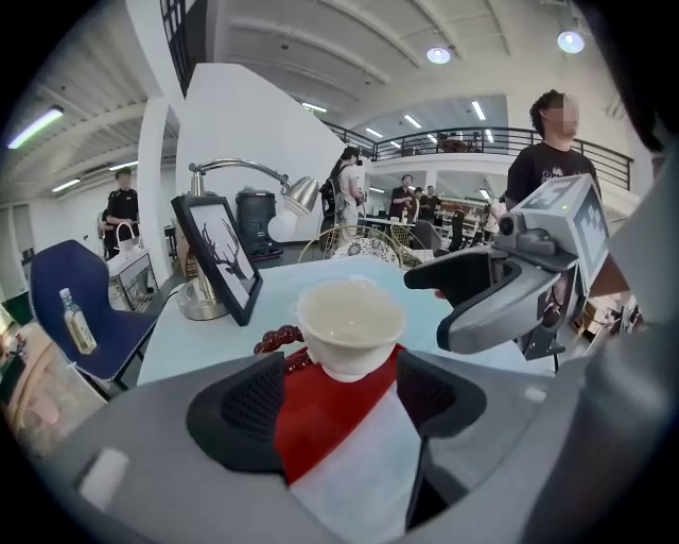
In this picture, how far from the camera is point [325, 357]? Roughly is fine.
Approx. 12 cm.
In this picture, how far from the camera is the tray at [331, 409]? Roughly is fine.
Approx. 13 cm.
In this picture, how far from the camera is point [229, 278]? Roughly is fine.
Approx. 22 cm.
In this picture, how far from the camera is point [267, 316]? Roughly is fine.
Approx. 25 cm.
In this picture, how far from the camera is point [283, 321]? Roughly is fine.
Approx. 24 cm.
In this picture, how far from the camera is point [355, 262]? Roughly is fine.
Approx. 52 cm.
